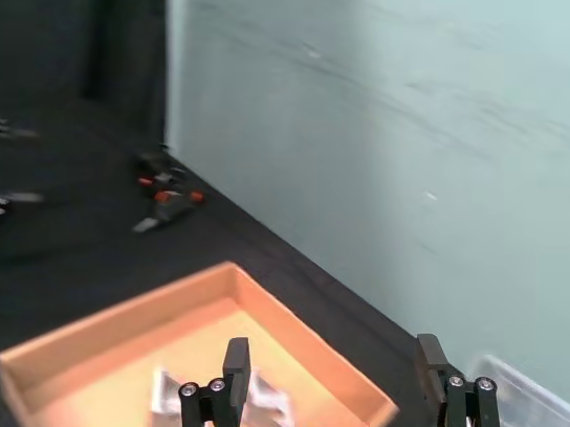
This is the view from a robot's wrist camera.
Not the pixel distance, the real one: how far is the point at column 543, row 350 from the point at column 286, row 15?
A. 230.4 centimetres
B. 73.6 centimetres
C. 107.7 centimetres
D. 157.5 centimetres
B
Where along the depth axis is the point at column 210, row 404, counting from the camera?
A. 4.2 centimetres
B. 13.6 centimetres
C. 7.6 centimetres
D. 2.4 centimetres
B
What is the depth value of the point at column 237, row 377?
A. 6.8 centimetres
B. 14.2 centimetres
B
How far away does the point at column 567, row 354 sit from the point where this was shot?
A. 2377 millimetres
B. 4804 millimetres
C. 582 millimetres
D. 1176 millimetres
C
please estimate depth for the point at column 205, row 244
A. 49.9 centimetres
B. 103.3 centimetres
A
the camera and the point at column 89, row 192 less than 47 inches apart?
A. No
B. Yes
B
